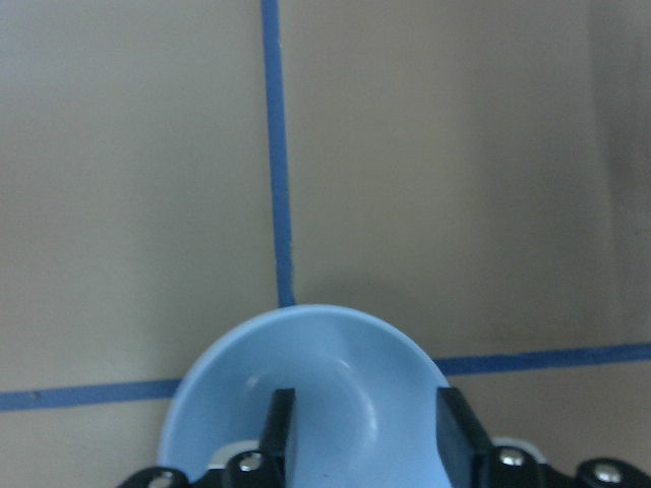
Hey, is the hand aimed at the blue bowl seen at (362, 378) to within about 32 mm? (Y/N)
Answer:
Y
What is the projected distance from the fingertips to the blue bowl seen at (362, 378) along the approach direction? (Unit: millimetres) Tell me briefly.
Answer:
Still 78 mm.
